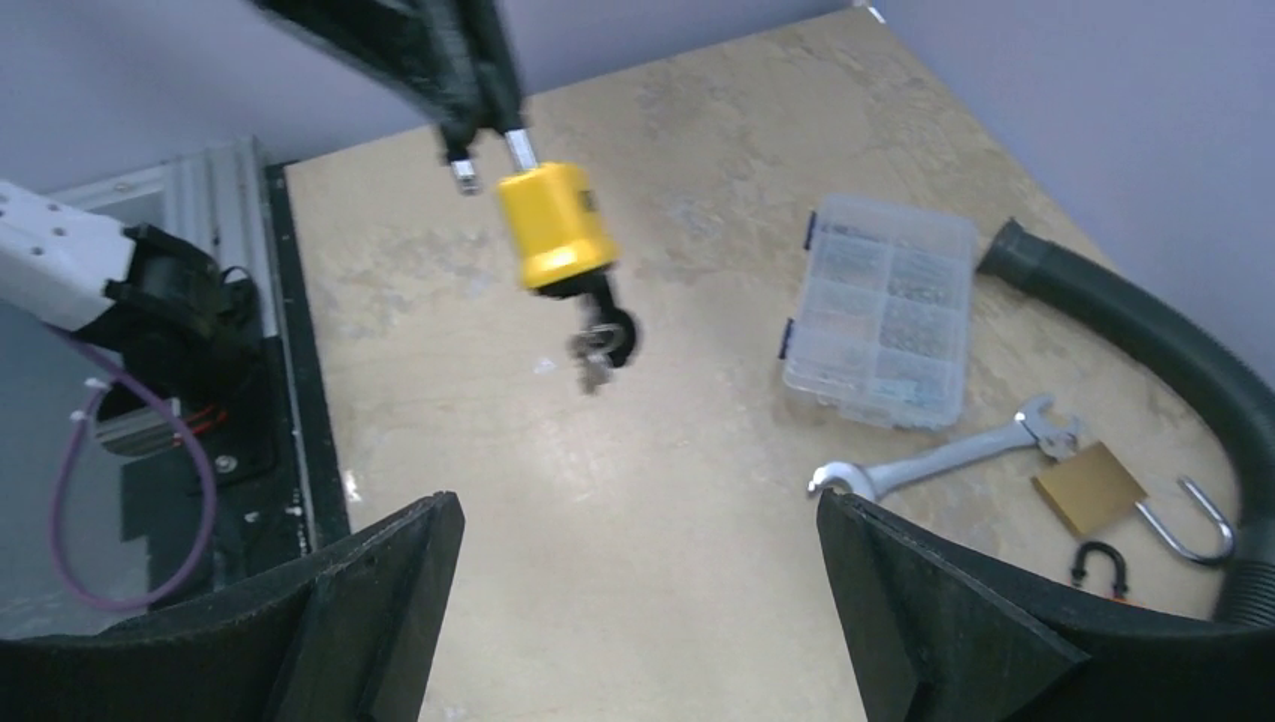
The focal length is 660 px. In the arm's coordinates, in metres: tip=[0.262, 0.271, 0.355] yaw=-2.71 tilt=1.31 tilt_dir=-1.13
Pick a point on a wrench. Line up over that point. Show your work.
Wrench: at (878, 480)
Going straight down, the gripper lands at: (649, 703)
Error right in the image ≈ 0.178 m
Error up in the image ≈ 0.150 m
Image right, in the arm's axes = (cos(yaw), sin(yaw)) = (cos(-2.71), sin(-2.71)) = (-0.908, -0.418)
Image up, in the arm's axes = (-sin(yaw), cos(yaw)) = (0.418, -0.908)
Move = error right × image right + error up × image up = 0.178 × (-0.908, -0.418) + 0.150 × (0.418, -0.908) = (-0.099, -0.211) m
New position = tip + move = (0.262, 0.271) + (-0.099, -0.211) = (0.163, 0.060) m
Length of the move = √((-0.099)² + (-0.211)²) = 0.233 m
Lined up before the move (within 0.02 m)? 0.233 ≥ 0.02, so no
